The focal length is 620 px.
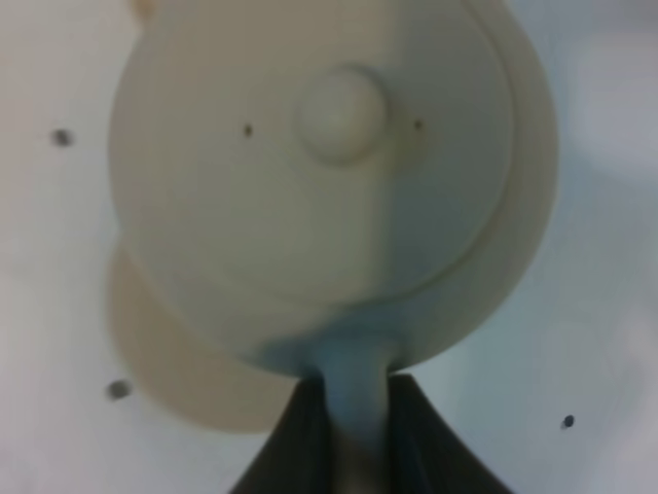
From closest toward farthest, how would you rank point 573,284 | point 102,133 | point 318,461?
point 318,461 → point 102,133 → point 573,284

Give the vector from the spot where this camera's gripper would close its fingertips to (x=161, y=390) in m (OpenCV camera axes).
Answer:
(-0.069, 0.026, 0.128)

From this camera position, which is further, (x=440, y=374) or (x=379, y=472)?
(x=440, y=374)

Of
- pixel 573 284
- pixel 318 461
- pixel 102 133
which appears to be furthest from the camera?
pixel 573 284

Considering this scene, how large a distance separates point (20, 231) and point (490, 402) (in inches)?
8.25

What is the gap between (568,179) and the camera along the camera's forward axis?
0.288m

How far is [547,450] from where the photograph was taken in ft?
0.982

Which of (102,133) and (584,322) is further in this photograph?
(584,322)

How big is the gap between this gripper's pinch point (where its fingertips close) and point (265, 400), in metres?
0.144

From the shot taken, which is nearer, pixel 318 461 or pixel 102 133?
pixel 318 461

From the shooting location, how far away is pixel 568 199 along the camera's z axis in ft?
0.948

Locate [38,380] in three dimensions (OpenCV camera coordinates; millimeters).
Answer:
(-109, 49, 236)

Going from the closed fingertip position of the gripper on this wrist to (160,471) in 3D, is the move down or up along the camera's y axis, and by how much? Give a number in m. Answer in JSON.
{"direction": "down", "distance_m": 0.059}

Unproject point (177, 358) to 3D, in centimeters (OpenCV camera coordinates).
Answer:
(-6.1, 4.4, 24.8)

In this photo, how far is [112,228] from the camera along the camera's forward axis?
23.8 cm

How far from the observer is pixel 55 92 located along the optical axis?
0.228 m

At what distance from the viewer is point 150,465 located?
250mm

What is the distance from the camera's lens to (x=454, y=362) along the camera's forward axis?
281mm

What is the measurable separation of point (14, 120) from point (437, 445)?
0.200 metres

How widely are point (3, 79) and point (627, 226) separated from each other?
0.890ft

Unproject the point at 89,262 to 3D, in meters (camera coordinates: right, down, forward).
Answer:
(-0.090, 0.006, 0.237)

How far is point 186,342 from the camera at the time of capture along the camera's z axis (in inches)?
9.73

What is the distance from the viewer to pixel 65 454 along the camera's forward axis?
0.241 meters

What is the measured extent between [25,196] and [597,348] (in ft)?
0.844

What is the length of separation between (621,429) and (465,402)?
8.8 cm

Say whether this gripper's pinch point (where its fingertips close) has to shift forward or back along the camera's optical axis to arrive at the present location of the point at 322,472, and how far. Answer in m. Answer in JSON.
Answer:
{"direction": "back", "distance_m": 0.027}

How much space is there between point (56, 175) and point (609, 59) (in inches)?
9.48
